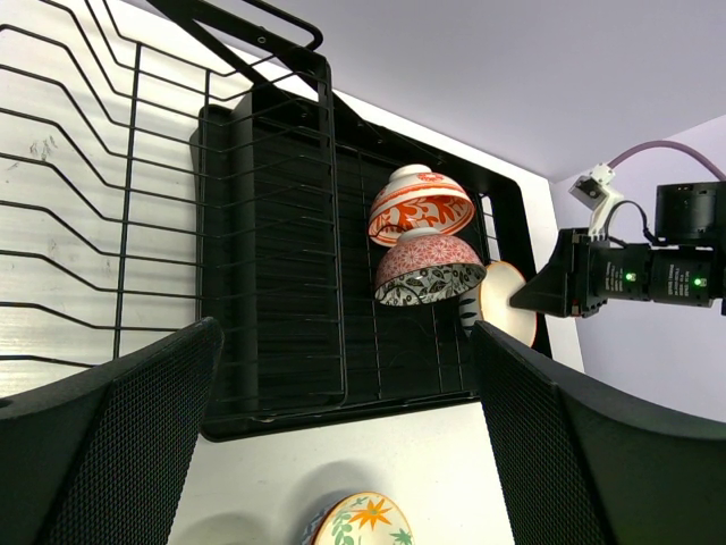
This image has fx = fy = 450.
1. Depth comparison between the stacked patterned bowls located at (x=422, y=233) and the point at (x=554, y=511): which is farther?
The stacked patterned bowls located at (x=422, y=233).
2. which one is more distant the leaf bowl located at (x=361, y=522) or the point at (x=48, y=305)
The leaf bowl located at (x=361, y=522).
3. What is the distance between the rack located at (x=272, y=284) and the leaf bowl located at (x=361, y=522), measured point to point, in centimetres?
24.5 centimetres.
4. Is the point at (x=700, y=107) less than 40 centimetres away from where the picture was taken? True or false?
False.
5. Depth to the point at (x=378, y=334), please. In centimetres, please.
48.4 centimetres.
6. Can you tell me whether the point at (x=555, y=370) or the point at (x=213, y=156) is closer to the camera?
The point at (x=555, y=370).
